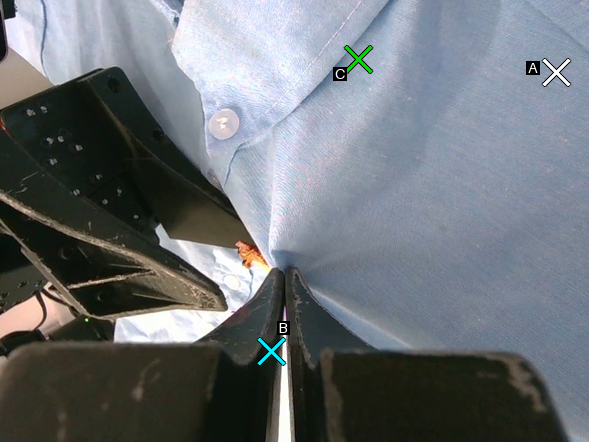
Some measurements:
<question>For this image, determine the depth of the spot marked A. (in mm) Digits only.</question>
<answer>87</answer>
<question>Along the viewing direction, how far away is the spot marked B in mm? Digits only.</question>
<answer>69</answer>
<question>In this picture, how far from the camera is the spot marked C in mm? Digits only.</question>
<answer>115</answer>
